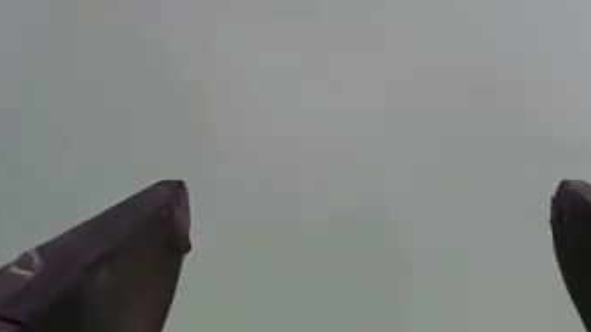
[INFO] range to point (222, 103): 31 cm.
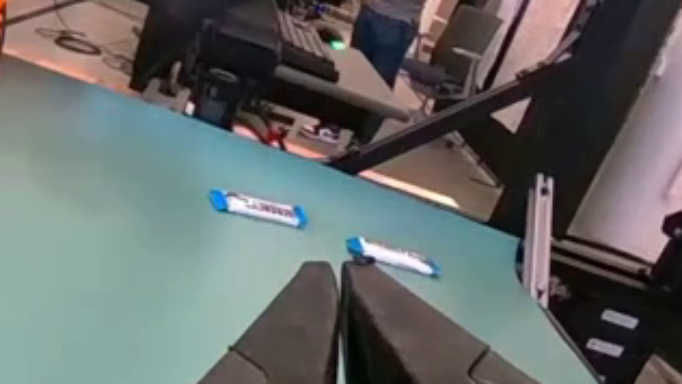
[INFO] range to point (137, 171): 65 cm.
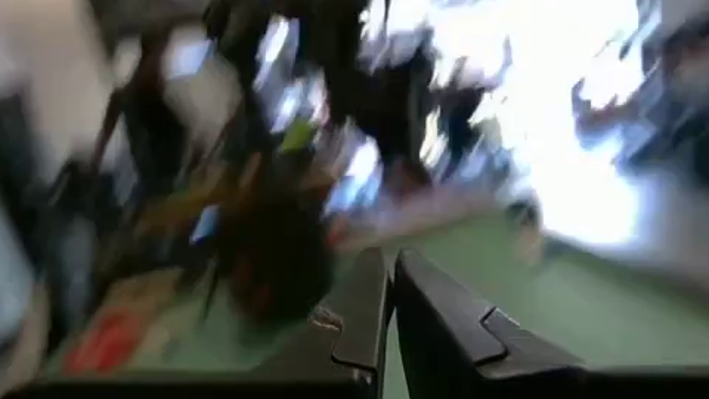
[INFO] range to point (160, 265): 81 cm.
